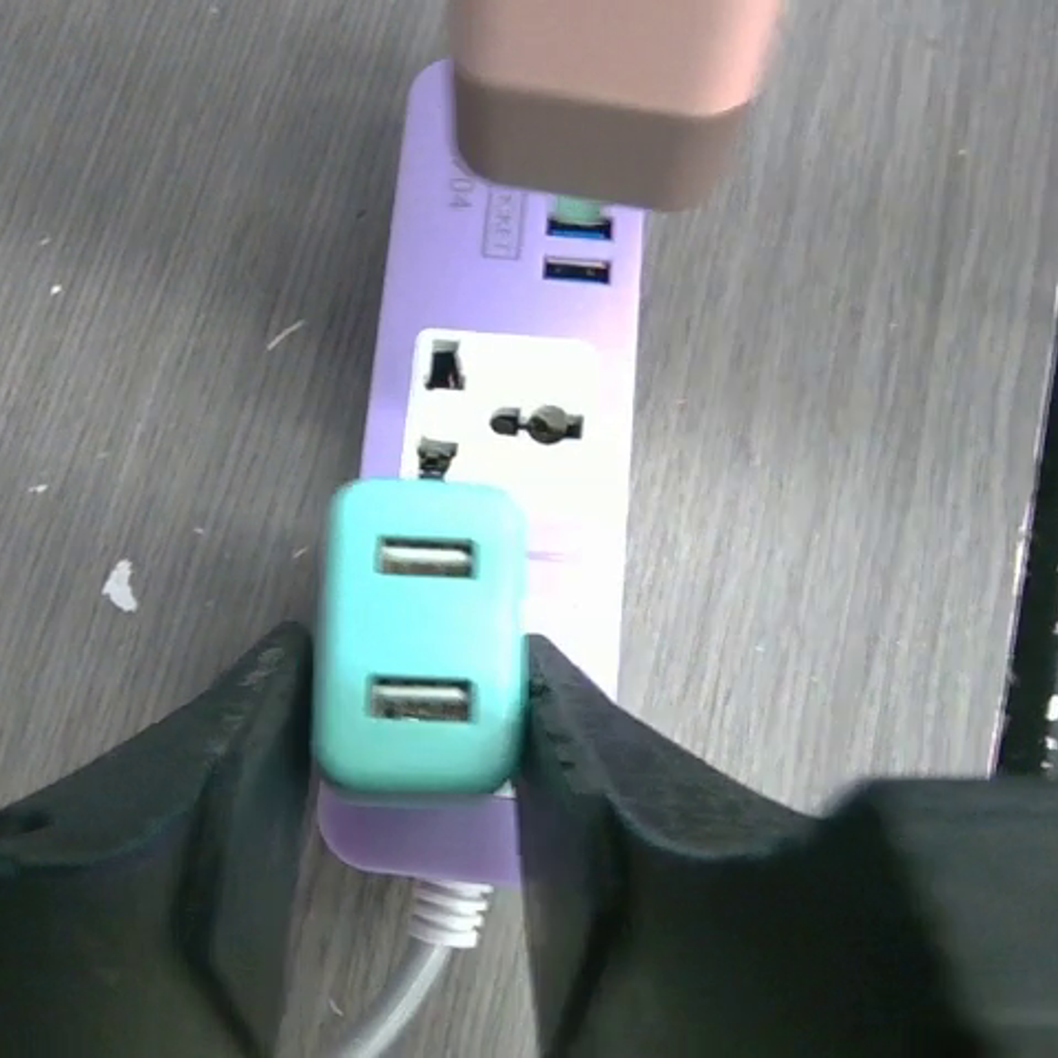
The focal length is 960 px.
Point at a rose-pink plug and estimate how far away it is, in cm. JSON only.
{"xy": [613, 89], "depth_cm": 7.8}
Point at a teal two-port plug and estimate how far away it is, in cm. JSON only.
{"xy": [424, 635], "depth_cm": 11.8}
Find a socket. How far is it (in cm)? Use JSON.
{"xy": [516, 419], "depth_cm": 17.9}
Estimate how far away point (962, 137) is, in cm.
23.7
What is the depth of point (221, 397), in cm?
20.6
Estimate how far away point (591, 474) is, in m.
0.178
